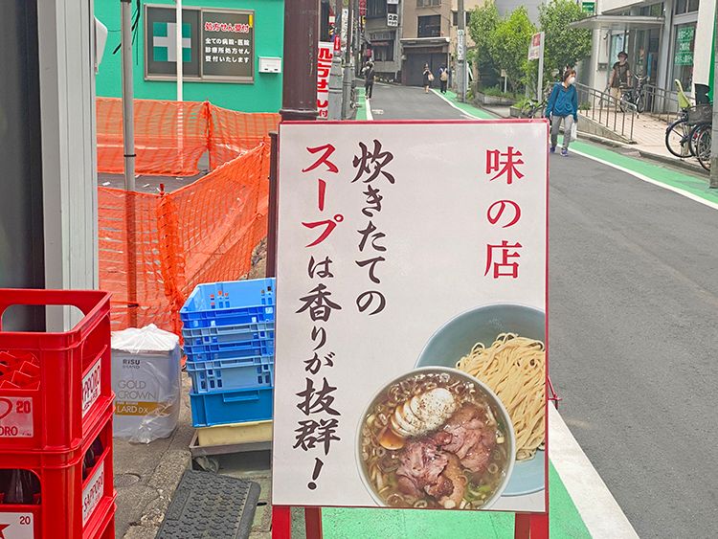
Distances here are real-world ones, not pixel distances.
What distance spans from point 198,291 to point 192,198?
108 inches

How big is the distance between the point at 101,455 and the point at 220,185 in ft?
19.9

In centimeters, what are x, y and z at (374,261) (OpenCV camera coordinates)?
(6, -3, 338)

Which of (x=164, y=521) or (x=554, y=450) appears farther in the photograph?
(x=554, y=450)

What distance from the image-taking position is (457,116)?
37.4 meters

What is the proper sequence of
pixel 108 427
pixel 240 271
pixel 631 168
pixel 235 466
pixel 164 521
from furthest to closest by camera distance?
pixel 631 168 → pixel 240 271 → pixel 235 466 → pixel 164 521 → pixel 108 427

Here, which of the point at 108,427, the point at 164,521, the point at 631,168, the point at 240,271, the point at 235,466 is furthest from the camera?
the point at 631,168

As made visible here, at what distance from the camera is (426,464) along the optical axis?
10.8ft

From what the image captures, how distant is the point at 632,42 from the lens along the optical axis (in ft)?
126

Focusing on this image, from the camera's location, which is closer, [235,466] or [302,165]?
[302,165]

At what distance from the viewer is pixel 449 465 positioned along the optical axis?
10.8ft

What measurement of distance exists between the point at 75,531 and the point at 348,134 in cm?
160

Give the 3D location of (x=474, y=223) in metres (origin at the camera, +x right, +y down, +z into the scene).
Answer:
(0.40, -0.16, 3.35)

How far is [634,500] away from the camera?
4.92 m

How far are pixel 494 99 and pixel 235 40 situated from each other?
87.9 ft

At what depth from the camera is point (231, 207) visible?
9.70m

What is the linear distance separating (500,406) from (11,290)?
1.78m

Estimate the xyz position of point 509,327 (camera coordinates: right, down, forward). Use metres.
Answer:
(0.53, 0.20, 3.33)

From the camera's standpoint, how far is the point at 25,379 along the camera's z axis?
3.10m

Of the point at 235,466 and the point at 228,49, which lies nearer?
the point at 235,466

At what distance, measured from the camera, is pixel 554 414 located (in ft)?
20.4

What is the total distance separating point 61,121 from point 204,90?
19148 millimetres

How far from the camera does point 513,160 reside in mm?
3352
